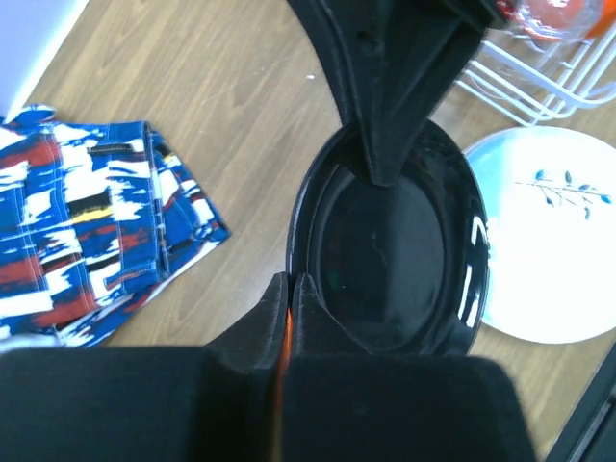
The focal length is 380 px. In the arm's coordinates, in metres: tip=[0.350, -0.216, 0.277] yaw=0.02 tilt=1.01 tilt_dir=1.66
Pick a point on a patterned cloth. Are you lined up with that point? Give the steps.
Patterned cloth: at (106, 217)
Where the gripper would land if it went straight down: (331, 284)
Offset right in the image ~ -0.233 m
Offset up in the image ~ 0.071 m
Image right, in the arm's axes = (cos(yaw), sin(yaw)) = (cos(0.02), sin(0.02)) = (1.000, 0.020)
Image up, in the arm's axes = (-sin(yaw), cos(yaw)) = (-0.020, 1.000)
Move = offset right * image right + offset up * image up = -0.233 * (1.000, 0.020) + 0.071 * (-0.020, 1.000) = (-0.234, 0.066) m
Target = tip + move = (0.350, -0.216) + (-0.234, 0.066) = (0.116, -0.150) m
Distance to move = sqrt((-0.234)**2 + 0.066**2) = 0.243 m
Lined up (within 0.02 m)? 0.243 >= 0.02, so no
